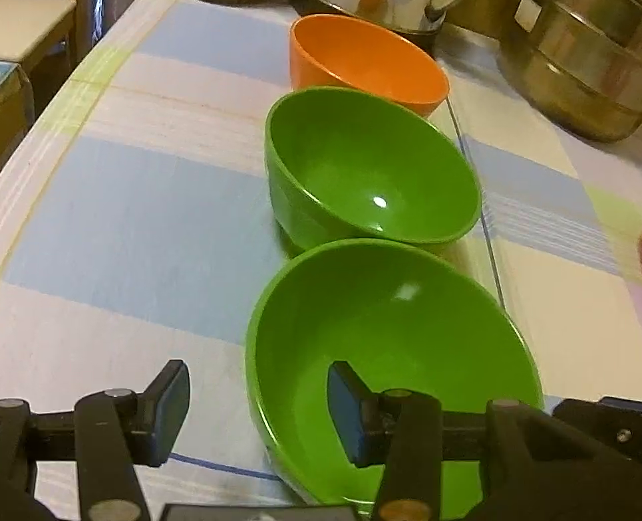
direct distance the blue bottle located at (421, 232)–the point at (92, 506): no blue bottle visible
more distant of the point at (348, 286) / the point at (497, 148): the point at (497, 148)
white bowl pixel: no white bowl visible
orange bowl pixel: (364, 58)
